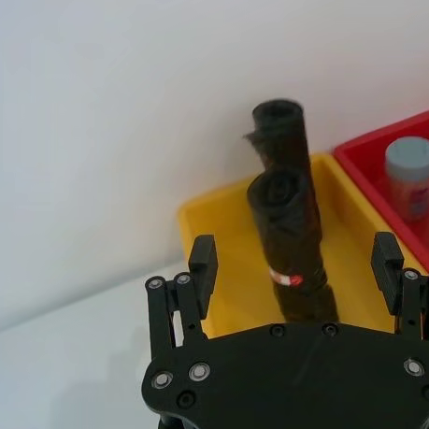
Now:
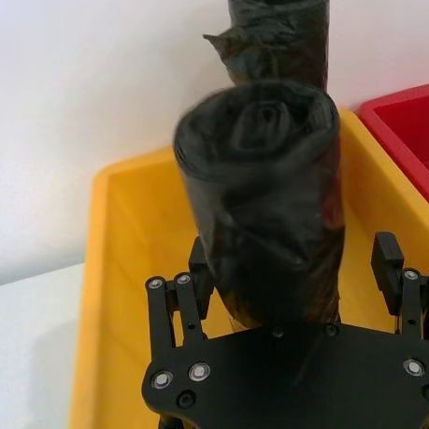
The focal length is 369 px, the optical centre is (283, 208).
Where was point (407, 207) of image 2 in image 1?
[361, 212]
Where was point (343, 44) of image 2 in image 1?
[318, 116]
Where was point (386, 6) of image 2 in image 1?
[341, 91]
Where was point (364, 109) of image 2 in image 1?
[337, 151]
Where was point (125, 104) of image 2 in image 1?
[192, 166]
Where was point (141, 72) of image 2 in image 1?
[201, 148]
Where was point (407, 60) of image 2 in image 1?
[361, 118]
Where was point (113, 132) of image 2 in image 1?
[184, 183]
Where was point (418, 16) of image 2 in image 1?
[362, 93]
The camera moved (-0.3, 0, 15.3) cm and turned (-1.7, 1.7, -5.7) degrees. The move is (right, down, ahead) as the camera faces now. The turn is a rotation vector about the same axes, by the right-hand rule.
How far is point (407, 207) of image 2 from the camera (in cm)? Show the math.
Same point in image 1: (361, 212)
Lens distortion: small
Without the rotation = (361, 212) rotated by (1.7, -1.7, 5.7) degrees = (349, 208)
Disparity in x = 349 - 407 = -58 px
Pixels from centre = 349 - 283 = 66 px
Depth = (focal length * move right - pixels from centre * move ahead) / disparity = (369 * (-0.3) - 66 * 15.3) / (-58) = (-110.7 - 1009.8) / (-58) = -1120.5 / (-58) = 19.3 cm
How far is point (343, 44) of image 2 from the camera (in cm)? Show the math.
Same point in image 1: (318, 116)
Lens distortion: small
Without the rotation = (318, 116) rotated by (1.7, -1.7, 5.7) degrees = (317, 108)
Disparity in y = 108 - 44 = 64 px
Pixels from centre = 108 - 208 = -100 px
Depth = (focal length * move down - pixels from centre * move ahead) / disparity = (369 * 0 - (-100) * 15.3) / 64 = (0 - (-1530)) / 64 = 1530 / 64 = 23.9 cm
